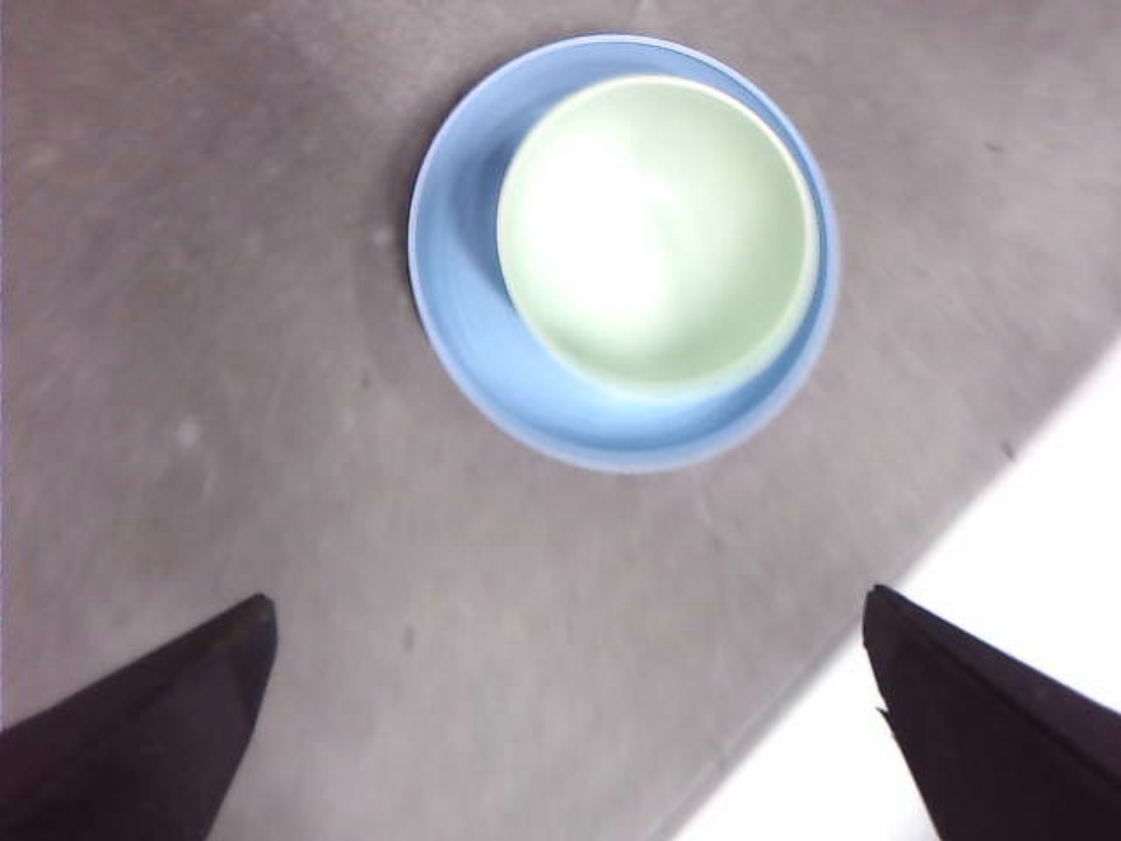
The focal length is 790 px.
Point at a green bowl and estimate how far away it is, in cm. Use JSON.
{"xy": [659, 219], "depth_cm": 39.4}
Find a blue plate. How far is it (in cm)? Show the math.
Location: (585, 424)
Edges: (623, 35), (623, 470)
Span in the image = 470 - 35 = 435 px
Physical span ≈ 20.4 cm
Depth = focal length × physical span / span in the image = 790 × 20.4 / 435 = 37.0 cm
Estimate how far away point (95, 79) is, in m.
0.359
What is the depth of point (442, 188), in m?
0.364
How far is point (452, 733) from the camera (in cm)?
37.0
